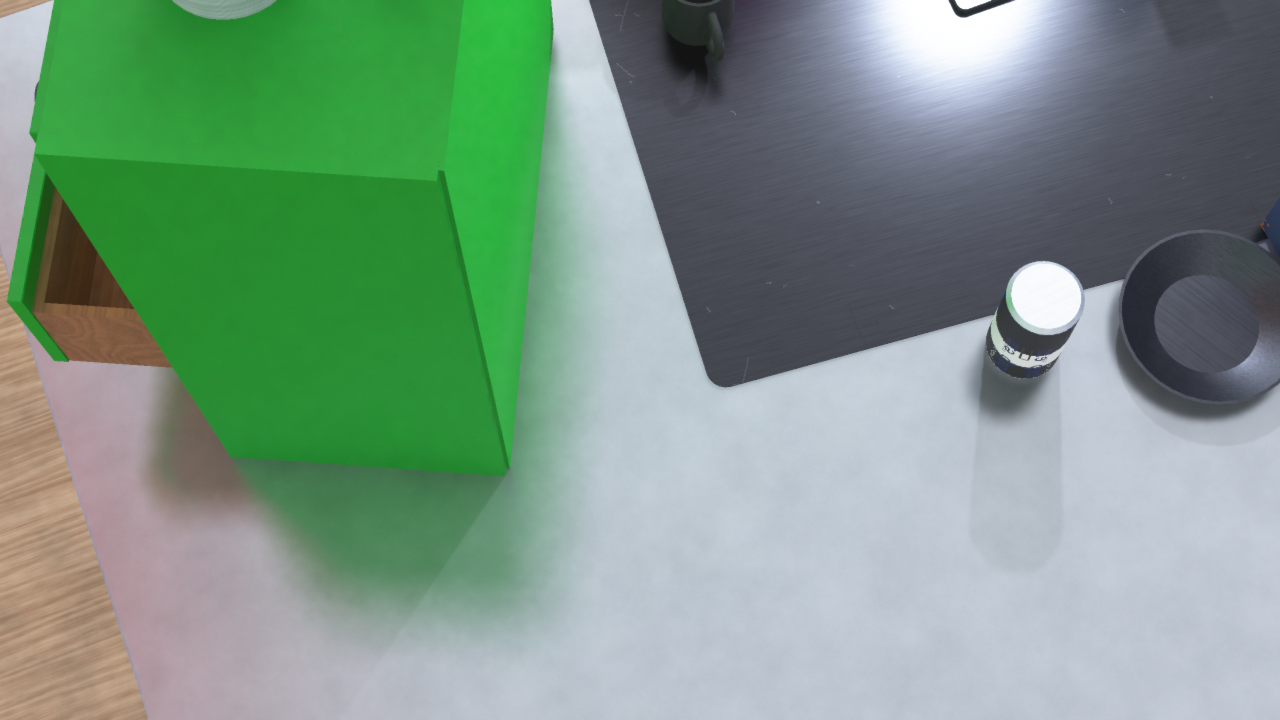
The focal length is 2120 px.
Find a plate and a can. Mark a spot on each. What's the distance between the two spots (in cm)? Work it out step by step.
Plate: at (1205, 316), depth ≈ 189.5 cm
Can: at (1034, 319), depth ≈ 176.9 cm
Gap in the image plane ≈ 17.6 cm
Depth gap = 189.5 - 176.9 = 12.6 cm
Distance = sqrt(gap in the image plane^2 + depth gap^2) = sqrt(17.6^2 + 12.6^2) = 21.6 cm
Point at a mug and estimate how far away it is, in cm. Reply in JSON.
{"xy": [699, 22], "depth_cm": 194.6}
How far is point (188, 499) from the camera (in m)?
1.848
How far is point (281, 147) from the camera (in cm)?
126.9
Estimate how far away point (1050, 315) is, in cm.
177.0
